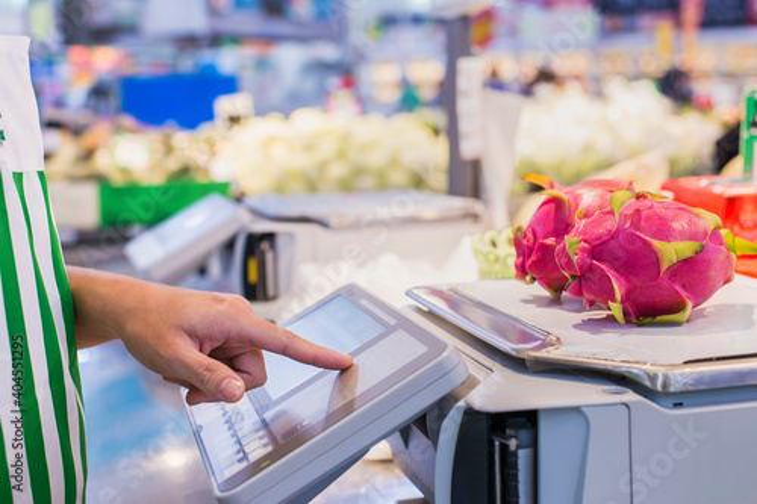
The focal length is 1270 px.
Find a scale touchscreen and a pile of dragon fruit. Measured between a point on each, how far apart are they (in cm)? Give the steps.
Scale touchscreen: at (308, 389), depth ≈ 110.5 cm
Pile of dragon fruit: at (626, 252), depth ≈ 109.3 cm
Difference in the image plane ≈ 30.0 cm
Depth difference = 110.5 − 109.3 = 1.2 cm
Distance = √(difference in the image plane² + depth difference²) = √(30.0² + 1.2²) = 30.0 cm
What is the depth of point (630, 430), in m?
0.992
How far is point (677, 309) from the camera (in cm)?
109.9
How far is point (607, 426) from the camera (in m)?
0.989
